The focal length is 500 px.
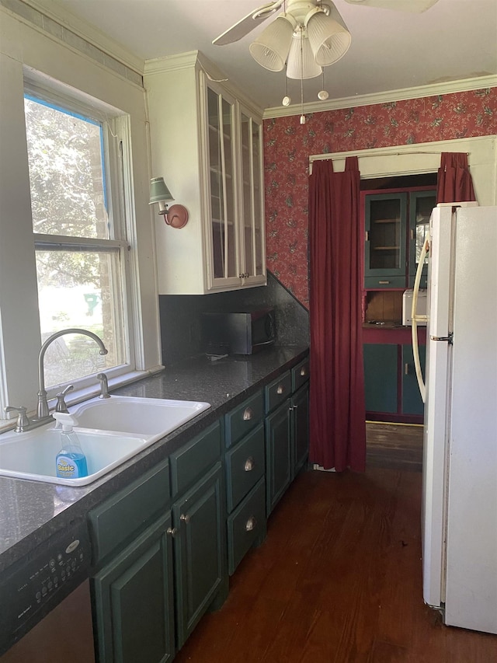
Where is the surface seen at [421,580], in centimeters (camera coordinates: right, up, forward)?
(78, -113, 227)

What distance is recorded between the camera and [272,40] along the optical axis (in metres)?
1.54

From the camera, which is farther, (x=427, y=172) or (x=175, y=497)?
(x=427, y=172)

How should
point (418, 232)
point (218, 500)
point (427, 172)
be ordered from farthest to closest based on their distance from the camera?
1. point (418, 232)
2. point (427, 172)
3. point (218, 500)

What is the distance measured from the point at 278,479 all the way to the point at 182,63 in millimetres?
2217

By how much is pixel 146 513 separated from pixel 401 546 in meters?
1.59

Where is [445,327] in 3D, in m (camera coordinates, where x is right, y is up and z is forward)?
(0.73, 0.01, 1.87)

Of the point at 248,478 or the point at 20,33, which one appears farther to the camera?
the point at 248,478

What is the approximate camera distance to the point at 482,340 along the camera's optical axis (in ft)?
5.97

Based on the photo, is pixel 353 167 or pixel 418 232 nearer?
pixel 353 167

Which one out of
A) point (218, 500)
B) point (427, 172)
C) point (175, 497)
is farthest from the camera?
point (427, 172)

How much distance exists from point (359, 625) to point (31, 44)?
2.57 metres

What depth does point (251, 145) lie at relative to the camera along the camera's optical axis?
10.5 ft

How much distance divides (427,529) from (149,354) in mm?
1559

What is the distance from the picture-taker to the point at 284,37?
1.56m

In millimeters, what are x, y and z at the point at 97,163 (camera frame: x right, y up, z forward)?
(-710, 789, 2355)

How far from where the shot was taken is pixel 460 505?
191 centimetres

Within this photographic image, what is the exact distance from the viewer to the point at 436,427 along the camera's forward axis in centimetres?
191

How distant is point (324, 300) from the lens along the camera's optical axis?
10.8 ft

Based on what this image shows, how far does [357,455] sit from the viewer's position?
132 inches

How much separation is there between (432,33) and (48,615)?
2687 mm

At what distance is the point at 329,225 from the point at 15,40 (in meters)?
1.99

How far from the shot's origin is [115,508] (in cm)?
138
